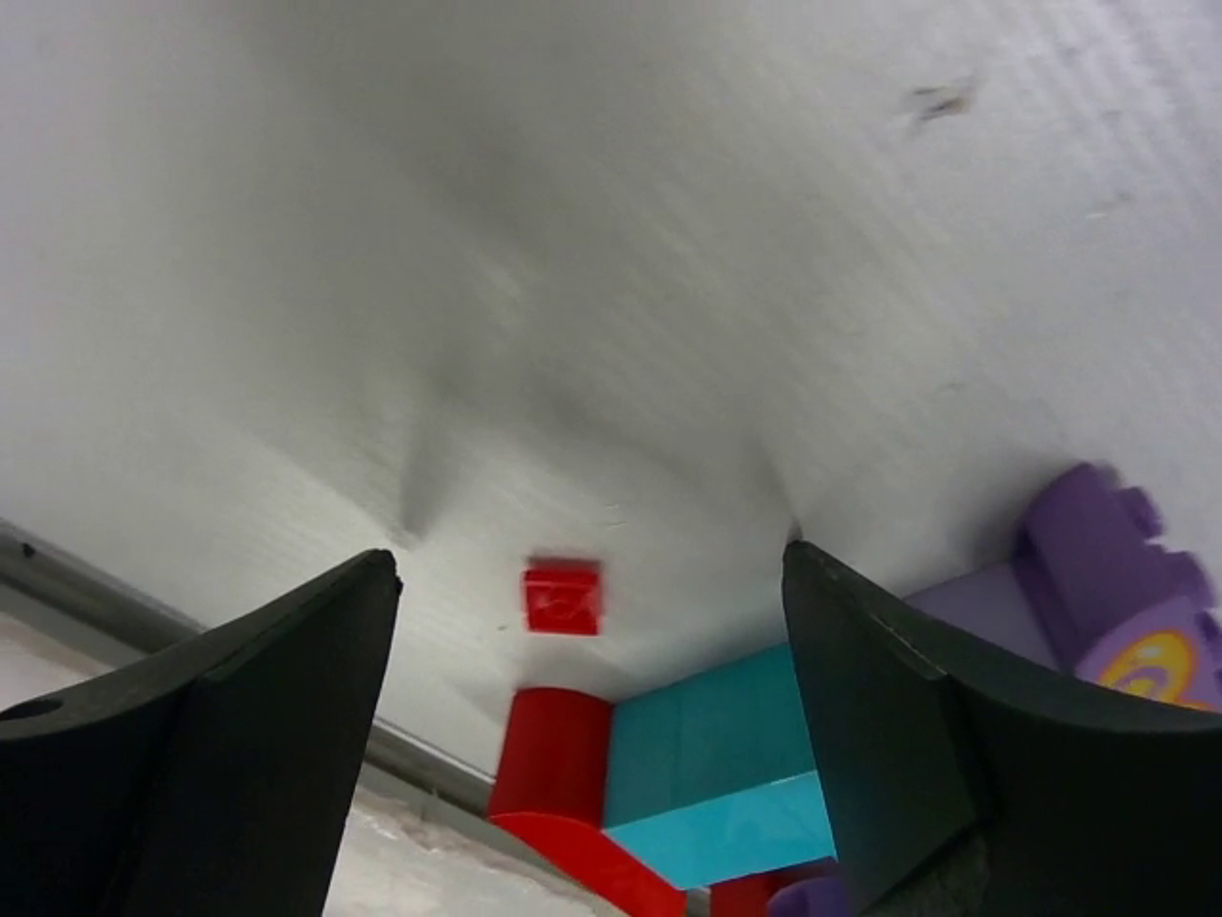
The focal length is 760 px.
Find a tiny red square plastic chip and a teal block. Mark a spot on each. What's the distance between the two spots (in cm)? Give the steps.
Tiny red square plastic chip: at (562, 595), depth ≈ 15.6 cm
Teal block: at (716, 755), depth ≈ 15.2 cm
Offset in the image plane ≈ 4.5 cm
Depth offset = 15.6 - 15.2 = 0.4 cm
Total distance = √(offset in the image plane² + depth offset²) = √(4.5² + 0.4²) = 4.5 cm
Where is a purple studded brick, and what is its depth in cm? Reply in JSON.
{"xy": [1093, 558], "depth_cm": 12.0}
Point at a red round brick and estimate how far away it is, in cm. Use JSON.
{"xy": [554, 749], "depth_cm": 17.1}
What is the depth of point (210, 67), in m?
0.10
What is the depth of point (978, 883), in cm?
7.0
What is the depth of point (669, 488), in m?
0.14
